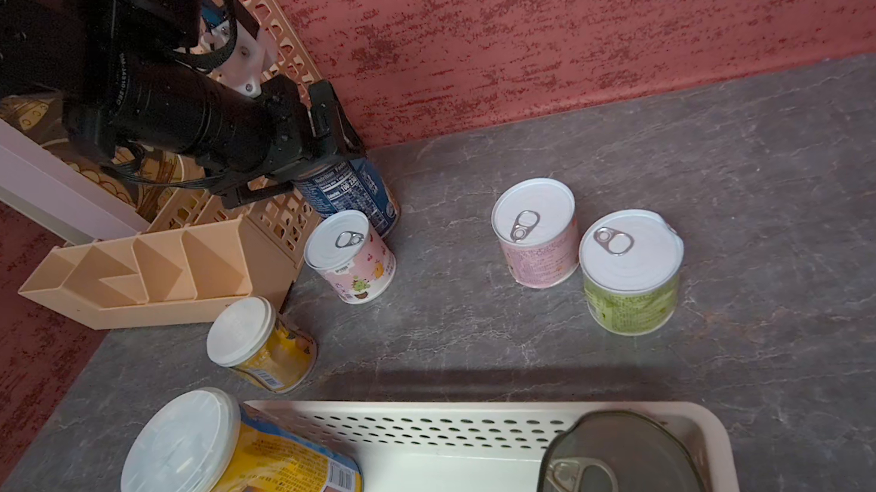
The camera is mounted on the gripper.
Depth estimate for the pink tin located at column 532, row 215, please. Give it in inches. around 14.1 inches
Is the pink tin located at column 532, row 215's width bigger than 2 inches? yes
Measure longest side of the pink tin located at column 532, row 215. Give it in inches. around 3.7 inches
